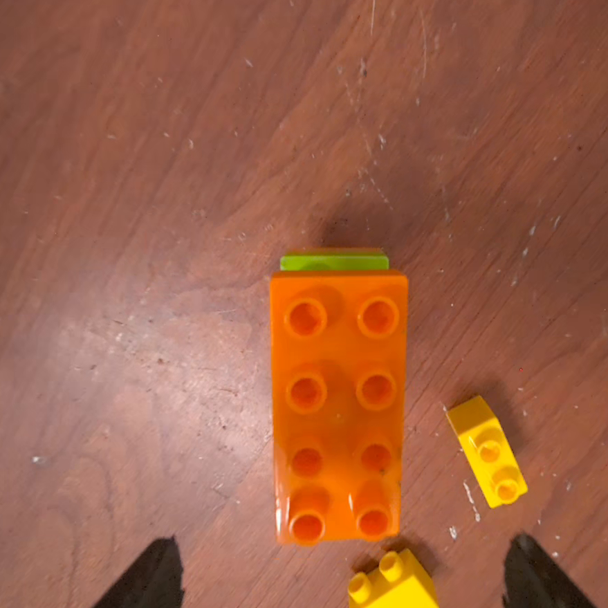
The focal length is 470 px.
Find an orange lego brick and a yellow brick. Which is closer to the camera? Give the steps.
Orange lego brick: at (337, 313), depth ≈ 11.2 cm
Yellow brick: at (485, 445), depth ≈ 17.1 cm
Comparison: 11.2 < 17.1
Closer: orange lego brick
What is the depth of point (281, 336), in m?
0.112
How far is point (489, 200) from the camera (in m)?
0.173
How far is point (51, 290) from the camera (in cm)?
17.6
